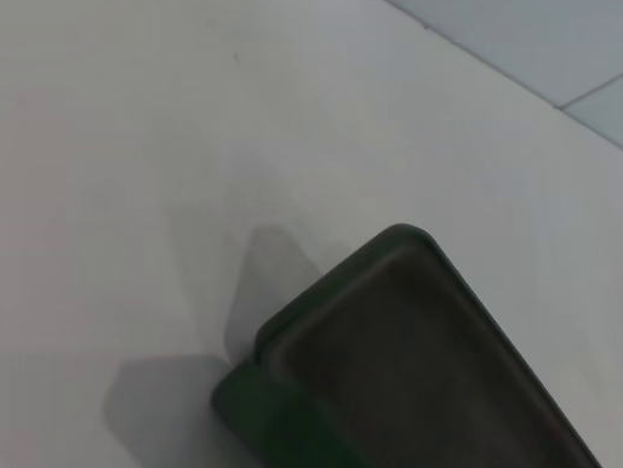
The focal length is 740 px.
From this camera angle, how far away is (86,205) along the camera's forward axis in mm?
204

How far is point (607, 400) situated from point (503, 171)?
0.425 ft

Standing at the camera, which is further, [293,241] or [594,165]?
[594,165]

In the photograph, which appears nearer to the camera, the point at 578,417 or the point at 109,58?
the point at 109,58

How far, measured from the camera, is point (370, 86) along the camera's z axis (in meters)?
0.332

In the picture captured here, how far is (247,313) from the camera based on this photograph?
0.760 ft

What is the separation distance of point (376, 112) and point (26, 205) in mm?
178

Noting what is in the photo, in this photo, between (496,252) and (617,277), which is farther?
(617,277)

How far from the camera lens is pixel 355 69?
328mm

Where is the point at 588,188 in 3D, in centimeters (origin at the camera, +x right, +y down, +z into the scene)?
(17.2, -2.8, 47.0)

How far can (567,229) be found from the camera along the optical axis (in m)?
0.427

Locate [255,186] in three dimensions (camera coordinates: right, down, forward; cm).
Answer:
(-2.0, -1.7, 25.6)

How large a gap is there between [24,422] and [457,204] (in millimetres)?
232

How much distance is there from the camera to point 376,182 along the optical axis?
0.309m

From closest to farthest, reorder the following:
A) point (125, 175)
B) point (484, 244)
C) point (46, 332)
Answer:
point (46, 332) < point (125, 175) < point (484, 244)

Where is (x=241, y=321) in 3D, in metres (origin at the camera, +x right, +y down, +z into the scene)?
(-0.022, 0.027, 0.229)

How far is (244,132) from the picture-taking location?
262 mm

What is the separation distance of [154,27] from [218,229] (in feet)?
0.237

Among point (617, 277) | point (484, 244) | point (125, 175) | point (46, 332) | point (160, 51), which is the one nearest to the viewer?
point (46, 332)

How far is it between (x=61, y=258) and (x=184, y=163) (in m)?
0.058

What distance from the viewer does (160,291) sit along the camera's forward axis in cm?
21.1

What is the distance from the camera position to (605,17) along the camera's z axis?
399 mm

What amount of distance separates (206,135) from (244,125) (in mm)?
20
